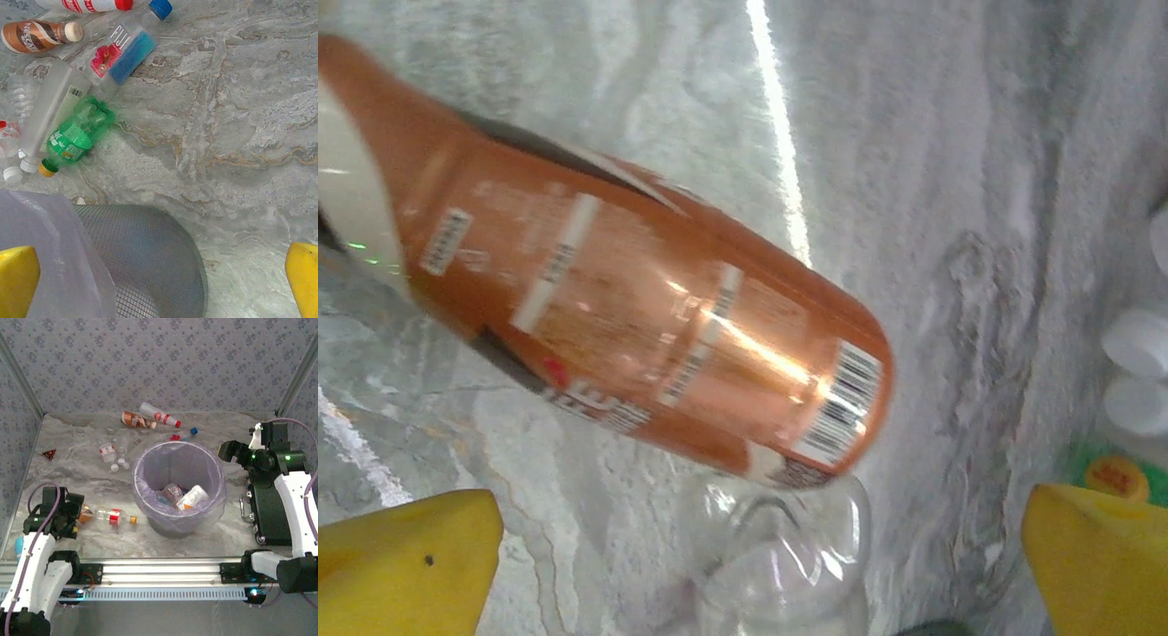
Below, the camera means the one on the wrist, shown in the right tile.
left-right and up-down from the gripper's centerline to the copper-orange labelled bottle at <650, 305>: Left 20 millimetres, then up 32 millimetres
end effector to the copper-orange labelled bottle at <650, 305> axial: 21 millimetres
